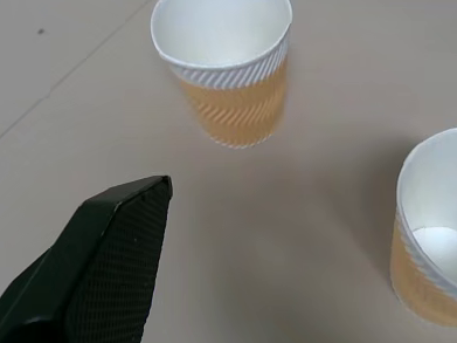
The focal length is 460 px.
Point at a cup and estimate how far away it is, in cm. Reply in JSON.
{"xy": [221, 22], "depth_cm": 26.5}
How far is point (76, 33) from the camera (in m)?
0.359
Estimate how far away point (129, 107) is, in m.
0.318
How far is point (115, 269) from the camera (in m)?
0.072
